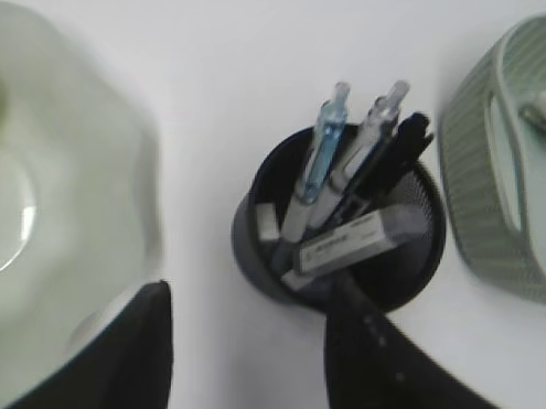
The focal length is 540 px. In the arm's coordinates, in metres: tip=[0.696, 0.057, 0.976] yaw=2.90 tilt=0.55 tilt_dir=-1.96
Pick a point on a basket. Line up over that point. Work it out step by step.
Basket: at (517, 190)
Going straight down, the gripper lands at: (209, 290)
Offset right in the picture: about 0.131 m
Offset up in the picture: about 0.048 m
Picture right, in the arm's axes = (cos(yaw), sin(yaw)) = (cos(2.90), sin(2.90)) = (-0.971, 0.239)
Picture up, in the arm's axes = (-sin(yaw), cos(yaw)) = (-0.239, -0.971)
Move = offset right * picture right + offset up * picture up = 0.131 * (-0.971, 0.239) + 0.048 * (-0.239, -0.971) = (-0.139, -0.015) m
Target = tip + move = (0.696, 0.057) + (-0.139, -0.015) = (0.557, 0.042) m
Length of the move = sqrt((-0.139)^2 + (-0.015)^2) = 0.140 m
Lined up before the move (within 0.02 m)? 0.140 >= 0.02, so no
